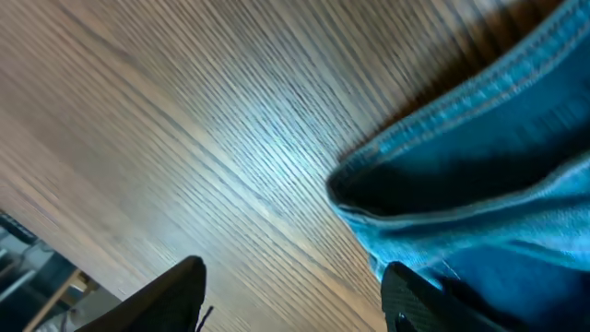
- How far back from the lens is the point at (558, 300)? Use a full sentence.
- The camera is separated from the point at (558, 300) by 0.148 meters.
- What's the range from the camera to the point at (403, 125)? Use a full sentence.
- The distance from the camera to the point at (403, 125) comes out to 0.125 meters.
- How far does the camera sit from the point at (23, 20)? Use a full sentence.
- Seen from the camera, the point at (23, 20) lies at a depth of 0.159 meters.
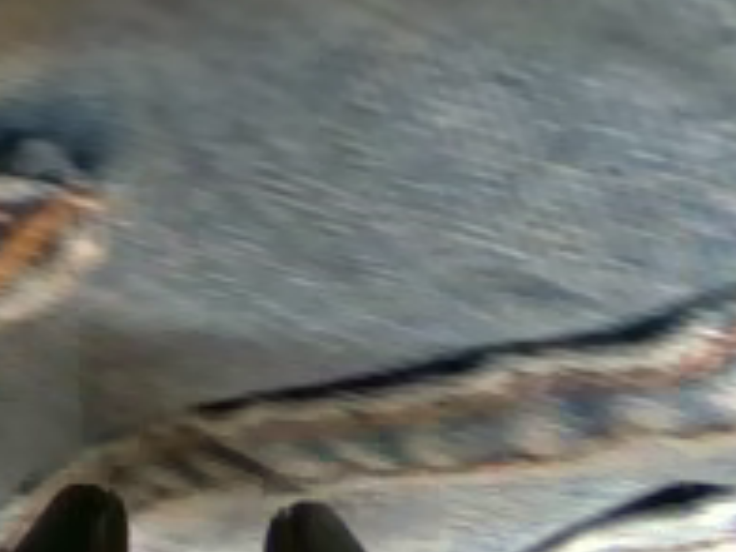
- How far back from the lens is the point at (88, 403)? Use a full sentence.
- The camera is separated from the point at (88, 403) by 0.138 meters.
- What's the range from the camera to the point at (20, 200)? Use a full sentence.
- The distance from the camera to the point at (20, 200) comes out to 0.126 meters.
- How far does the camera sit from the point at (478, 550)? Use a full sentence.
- Seen from the camera, the point at (478, 550) lies at a depth of 0.155 meters.
